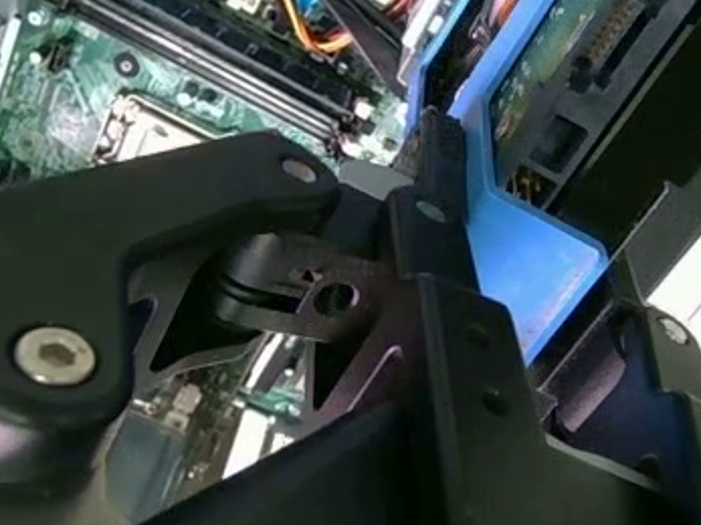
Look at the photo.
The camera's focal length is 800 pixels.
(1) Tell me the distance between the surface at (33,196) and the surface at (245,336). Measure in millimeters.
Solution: around 34 millimeters
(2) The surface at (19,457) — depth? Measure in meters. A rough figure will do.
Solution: around 0.07 meters
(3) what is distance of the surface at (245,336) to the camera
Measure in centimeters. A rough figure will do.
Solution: around 11 centimeters
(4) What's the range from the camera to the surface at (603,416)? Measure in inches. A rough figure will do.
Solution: around 5 inches
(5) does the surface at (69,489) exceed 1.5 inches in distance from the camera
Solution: yep
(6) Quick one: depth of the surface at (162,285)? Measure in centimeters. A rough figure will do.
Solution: around 9 centimeters
